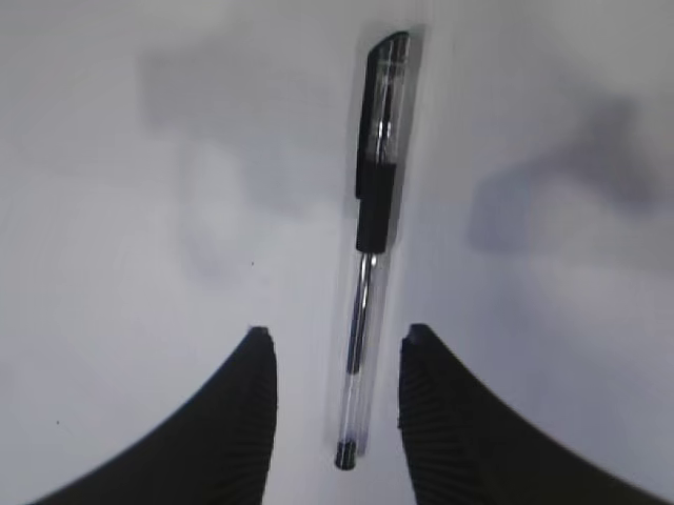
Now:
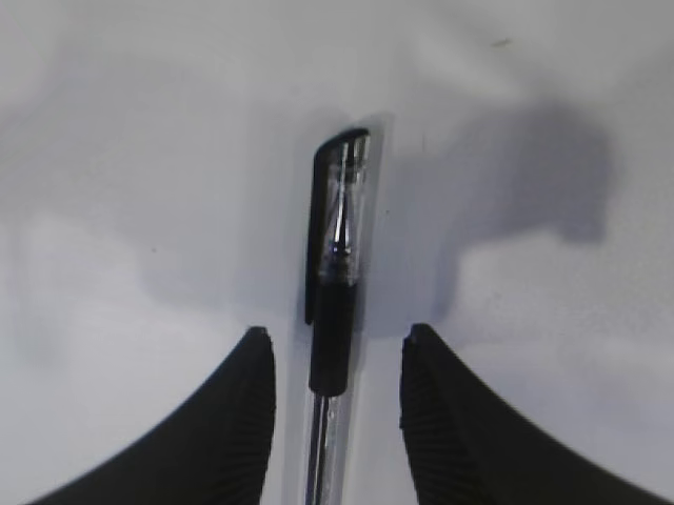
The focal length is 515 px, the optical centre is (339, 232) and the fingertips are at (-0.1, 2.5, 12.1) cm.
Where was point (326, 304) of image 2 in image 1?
[371, 180]
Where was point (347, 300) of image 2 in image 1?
[387, 175]
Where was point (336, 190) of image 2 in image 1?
[383, 83]
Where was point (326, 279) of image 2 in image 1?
[372, 156]
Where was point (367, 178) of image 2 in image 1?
[406, 72]
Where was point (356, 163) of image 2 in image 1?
[398, 59]
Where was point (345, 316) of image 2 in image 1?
[386, 189]
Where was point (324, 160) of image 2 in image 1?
[374, 57]
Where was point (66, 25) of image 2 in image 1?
out of view
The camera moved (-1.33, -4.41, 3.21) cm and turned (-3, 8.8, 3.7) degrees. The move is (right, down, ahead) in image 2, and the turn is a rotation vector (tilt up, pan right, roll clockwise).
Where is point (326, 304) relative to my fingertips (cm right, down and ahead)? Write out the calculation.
Same point in image 1: (371, 180)
Lens distortion: small
Corrected for the turn = (371, 180) rotated by (3, -8.8, -3.7) degrees = (287, 153)
Parallax in y = 153 - 304 = -151 px
Pixels from centre = 153 - 232 = -79 px
Depth = (focal length * move down - pixels from centre * move ahead) / parallax = (515 * (-4.41) - (-79) * 3.21) / (-151) = (-2271.15 - (-253.59)) / (-151) = -2017.56 / (-151) = 13.4 cm
Right of the camera = (x - centre x) * depth / focal length = (326 - 339) * 13.4 / 515 = -0.3 cm
Down from the camera = (y - centre y) * depth / focal length = (304 - 232) * 13.4 / 515 = 1.9 cm
From the fingertips = (right, down, depth) - fingertips = (-0.3, 1.9, 13.4) - (-0.1, 2.5, 12.1) = (-0.2, -0.6, 1.3) cm
If I closed now, would that point be between the fingertips? maybe
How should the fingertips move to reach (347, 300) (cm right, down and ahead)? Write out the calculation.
Same point in image 1: (387, 175)
Lens distortion: small
Corrected for the turn = (387, 175) rotated by (3, -8.8, -3.7) degrees = (303, 147)
Parallax in y = 147 - 300 = -153 px
Pixels from centre = 147 - 232 = -85 px
Depth = (focal length * move down - pixels from centre * move ahead) / parallax = (515 * (-4.41) - (-85) * 3.21) / (-153) = (-2271.15 - (-272.85)) / (-153) = -1998.3 / (-153) = 13.1 cm
Right of the camera = (x - centre x) * depth / focal length = (347 - 339) * 13.1 / 515 = 0.2 cm
Down from the camera = (y - centre y) * depth / focal length = (300 - 232) * 13.1 / 515 = 1.7 cm
From the fingertips = (right, down, depth) - fingertips = (0.2, 1.7, 13.1) - (-0.1, 2.5, 12.1) = (0.3, -0.8, 1.0) cm
If I closed now, would that point be between the fingertips? maybe
